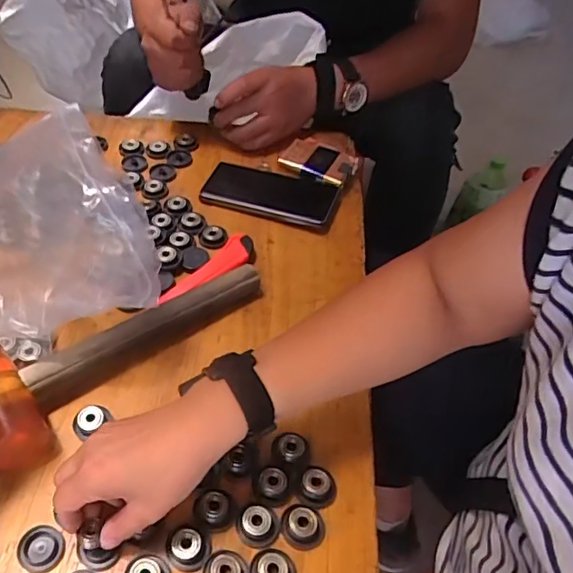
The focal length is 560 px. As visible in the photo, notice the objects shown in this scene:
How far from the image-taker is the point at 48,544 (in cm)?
39.1

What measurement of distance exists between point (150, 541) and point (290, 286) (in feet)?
0.97

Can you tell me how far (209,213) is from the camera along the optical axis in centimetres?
67.9

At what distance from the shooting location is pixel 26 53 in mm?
1092

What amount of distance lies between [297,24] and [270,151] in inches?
12.94

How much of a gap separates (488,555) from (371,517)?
10.7 centimetres

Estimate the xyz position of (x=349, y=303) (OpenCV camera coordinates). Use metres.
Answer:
(0.043, 0.012, 0.404)

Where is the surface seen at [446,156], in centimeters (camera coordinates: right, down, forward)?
(25.1, -20.6, 94.2)

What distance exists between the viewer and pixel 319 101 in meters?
0.79

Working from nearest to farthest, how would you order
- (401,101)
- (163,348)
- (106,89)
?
(163,348), (401,101), (106,89)

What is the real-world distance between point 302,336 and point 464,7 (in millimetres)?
673

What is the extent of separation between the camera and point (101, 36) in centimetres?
108.9

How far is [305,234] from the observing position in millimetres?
656

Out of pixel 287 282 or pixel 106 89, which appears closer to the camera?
pixel 287 282

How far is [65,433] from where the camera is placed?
0.46 meters

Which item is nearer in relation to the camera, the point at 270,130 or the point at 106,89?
the point at 270,130

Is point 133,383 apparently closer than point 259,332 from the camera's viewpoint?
Yes

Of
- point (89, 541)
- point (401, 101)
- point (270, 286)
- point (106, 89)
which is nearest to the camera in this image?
point (89, 541)

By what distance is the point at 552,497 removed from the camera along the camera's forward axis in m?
0.31

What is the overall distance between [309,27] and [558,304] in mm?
804

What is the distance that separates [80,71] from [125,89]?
0.414 ft

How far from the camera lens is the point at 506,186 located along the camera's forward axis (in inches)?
54.87

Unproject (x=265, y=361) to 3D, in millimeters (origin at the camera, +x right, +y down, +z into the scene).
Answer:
(-16, 53, 393)
